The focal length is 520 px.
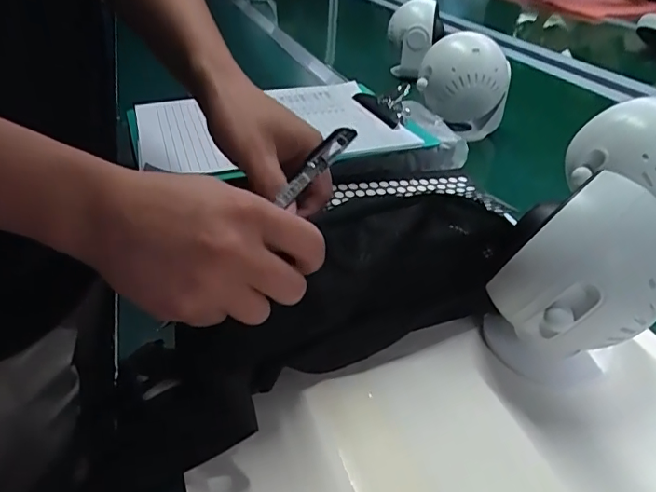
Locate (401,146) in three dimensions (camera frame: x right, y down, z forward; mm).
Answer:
(79, -107, 557)

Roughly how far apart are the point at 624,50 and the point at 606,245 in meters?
1.763

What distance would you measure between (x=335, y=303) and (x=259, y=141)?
0.115 meters

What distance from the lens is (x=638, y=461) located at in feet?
0.994

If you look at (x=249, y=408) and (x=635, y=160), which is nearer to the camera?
(x=249, y=408)

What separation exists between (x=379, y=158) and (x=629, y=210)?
29.4 centimetres

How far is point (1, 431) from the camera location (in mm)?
415

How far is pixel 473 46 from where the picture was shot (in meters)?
0.657

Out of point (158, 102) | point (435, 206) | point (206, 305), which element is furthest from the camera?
point (158, 102)

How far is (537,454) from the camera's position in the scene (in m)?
0.308

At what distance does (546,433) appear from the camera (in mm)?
319

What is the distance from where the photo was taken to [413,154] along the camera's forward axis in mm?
564

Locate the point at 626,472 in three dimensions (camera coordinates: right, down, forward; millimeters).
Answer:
(172, 131, 299)

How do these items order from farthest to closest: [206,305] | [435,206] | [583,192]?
[435,206] → [583,192] → [206,305]

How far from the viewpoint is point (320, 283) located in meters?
0.314

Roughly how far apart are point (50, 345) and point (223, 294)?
27.0 centimetres

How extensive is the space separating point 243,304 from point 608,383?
25.1cm

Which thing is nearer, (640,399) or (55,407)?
(640,399)

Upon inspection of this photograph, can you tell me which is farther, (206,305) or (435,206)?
(435,206)

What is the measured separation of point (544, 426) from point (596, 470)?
0.116 feet

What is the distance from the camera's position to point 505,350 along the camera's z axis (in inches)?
14.66

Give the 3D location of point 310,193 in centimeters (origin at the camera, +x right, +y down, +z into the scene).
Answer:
(-1.2, -3.8, 37.0)

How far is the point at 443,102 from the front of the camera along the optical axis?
28.40 inches
